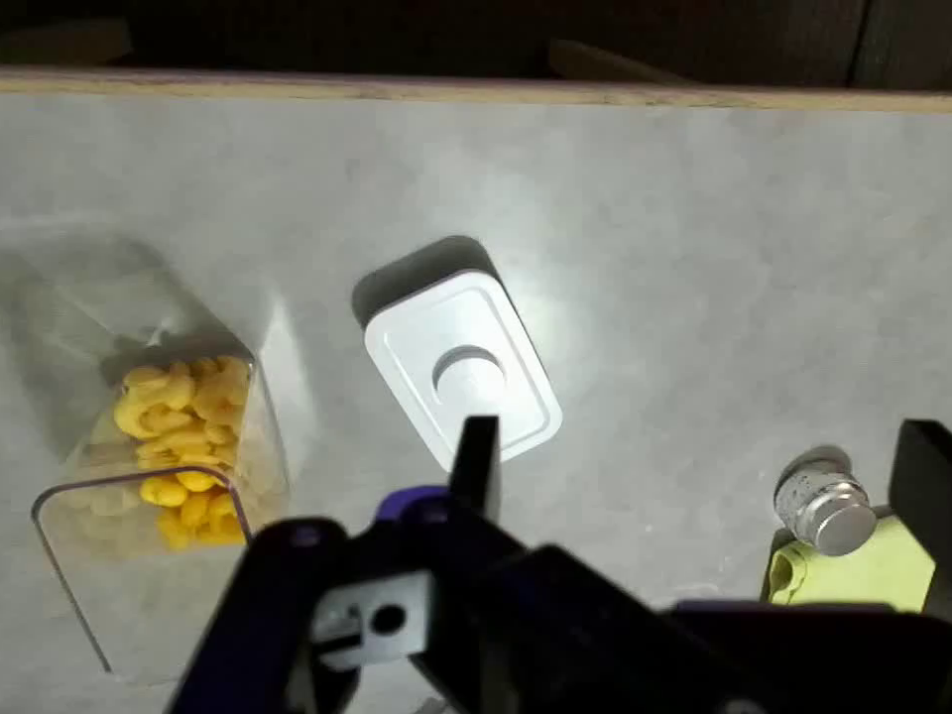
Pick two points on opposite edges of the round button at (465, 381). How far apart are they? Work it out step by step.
Real size ≈ 5.1 cm
Edges: (434, 383), (505, 380)
Size in the image = √((505 - 434)² + (383 - 380)²) = 71 px
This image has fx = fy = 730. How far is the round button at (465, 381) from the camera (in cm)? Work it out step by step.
Depth = focal length · real size / size in the image = 730 · 5.1 / 71 = 52.4 cm
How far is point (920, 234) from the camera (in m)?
0.609
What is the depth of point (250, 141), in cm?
45.2
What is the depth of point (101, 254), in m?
0.465
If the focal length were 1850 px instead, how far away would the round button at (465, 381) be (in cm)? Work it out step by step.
Depth = focal length · real size / size in the image = 1850 · 5.1 / 71 = 132.9 cm
